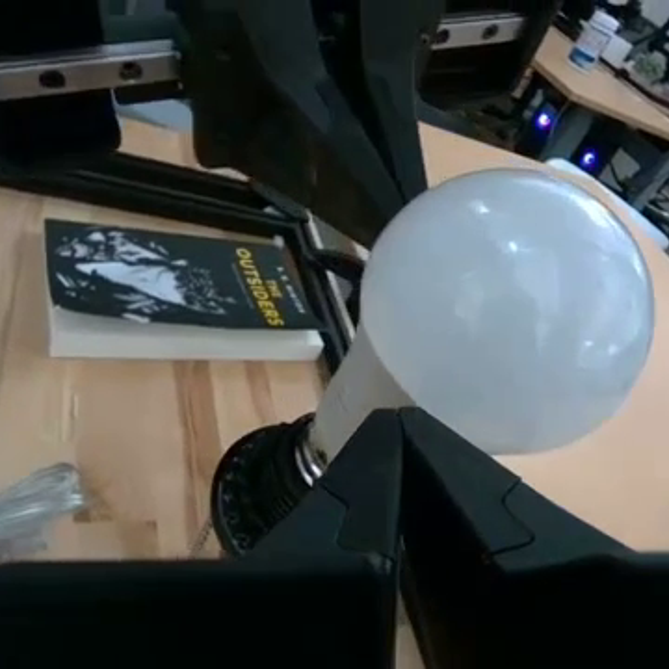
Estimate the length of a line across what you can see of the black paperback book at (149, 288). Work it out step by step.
Real span ≈ 20.0 cm
Edges: (48, 287), (301, 291)
Apparent span = √((301 − 48)² + (291 − 287)²) = 253 px
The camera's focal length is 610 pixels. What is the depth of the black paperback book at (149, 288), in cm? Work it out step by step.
Distance from the camera = focal length × real span / apparent span = 610 × 20.0 / 253 = 48.2 cm
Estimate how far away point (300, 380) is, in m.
0.483
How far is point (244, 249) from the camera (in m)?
0.552
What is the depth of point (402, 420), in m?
0.099
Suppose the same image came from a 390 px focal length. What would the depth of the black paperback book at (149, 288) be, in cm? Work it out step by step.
Distance from the camera = focal length × real span / apparent span = 390 × 20.0 / 253 = 30.8 cm
